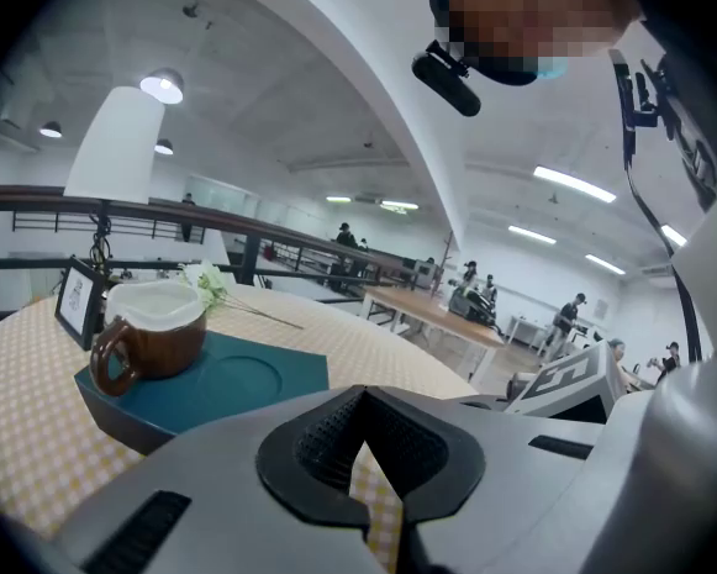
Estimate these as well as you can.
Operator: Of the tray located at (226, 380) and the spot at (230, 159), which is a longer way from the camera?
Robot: the spot at (230, 159)
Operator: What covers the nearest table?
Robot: A yellow and white checkered tablecloth covers it.
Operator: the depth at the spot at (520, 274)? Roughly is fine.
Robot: 168 inches
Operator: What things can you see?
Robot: A brown and white mug, a teal tray, a lamp with a white shade, a small framed sign, a white flower, a wooden table, and several people in the background.
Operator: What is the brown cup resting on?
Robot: A dark teal tray.
